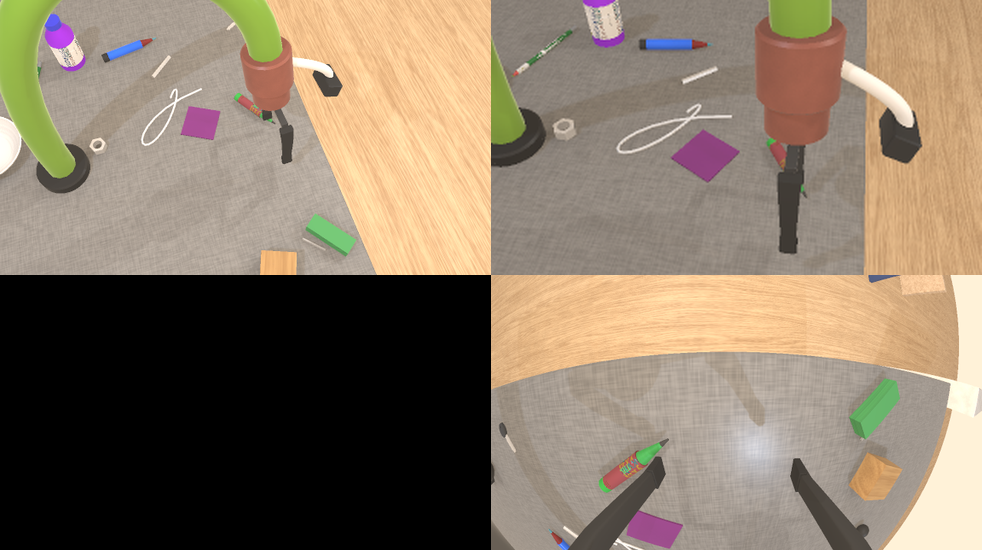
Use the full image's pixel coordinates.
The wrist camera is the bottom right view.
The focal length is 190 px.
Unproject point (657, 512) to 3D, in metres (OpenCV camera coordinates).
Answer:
(-0.090, 0.113, 0.175)

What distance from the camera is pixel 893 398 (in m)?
0.168

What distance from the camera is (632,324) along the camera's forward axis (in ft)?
2.545

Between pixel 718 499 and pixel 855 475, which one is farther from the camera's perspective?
pixel 855 475

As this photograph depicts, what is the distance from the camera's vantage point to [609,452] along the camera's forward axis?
146 millimetres

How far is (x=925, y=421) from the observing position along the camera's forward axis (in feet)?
0.778

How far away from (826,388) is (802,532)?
22.2 cm

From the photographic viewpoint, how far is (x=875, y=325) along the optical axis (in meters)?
1.015

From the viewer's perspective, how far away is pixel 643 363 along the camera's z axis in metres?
0.131

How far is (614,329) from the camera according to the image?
0.761 m

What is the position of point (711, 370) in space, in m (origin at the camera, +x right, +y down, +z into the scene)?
(-0.020, -0.033, 0.144)

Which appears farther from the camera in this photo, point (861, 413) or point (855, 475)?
point (855, 475)

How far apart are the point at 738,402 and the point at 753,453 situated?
52mm

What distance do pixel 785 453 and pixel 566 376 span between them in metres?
0.228

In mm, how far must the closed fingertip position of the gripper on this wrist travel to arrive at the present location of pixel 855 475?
203

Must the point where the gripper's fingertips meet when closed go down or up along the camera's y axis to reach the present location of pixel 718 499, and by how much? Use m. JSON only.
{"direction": "down", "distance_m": 0.053}

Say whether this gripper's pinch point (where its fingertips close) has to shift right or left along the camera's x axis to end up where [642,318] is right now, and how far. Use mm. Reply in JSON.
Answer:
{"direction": "left", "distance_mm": 474}

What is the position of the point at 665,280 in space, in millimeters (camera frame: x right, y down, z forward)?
(-368, -691, 738)

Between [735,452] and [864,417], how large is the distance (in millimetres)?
142

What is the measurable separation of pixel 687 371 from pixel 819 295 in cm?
115.7

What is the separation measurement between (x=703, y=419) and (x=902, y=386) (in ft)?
0.898

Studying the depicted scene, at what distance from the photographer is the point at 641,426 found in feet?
0.477

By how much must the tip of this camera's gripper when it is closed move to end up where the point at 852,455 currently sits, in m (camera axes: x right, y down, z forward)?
(0.158, 0.015, 0.073)

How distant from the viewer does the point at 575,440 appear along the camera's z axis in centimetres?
13.5

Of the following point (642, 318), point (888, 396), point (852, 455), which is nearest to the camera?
point (888, 396)

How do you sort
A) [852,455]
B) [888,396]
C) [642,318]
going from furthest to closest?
[642,318]
[852,455]
[888,396]
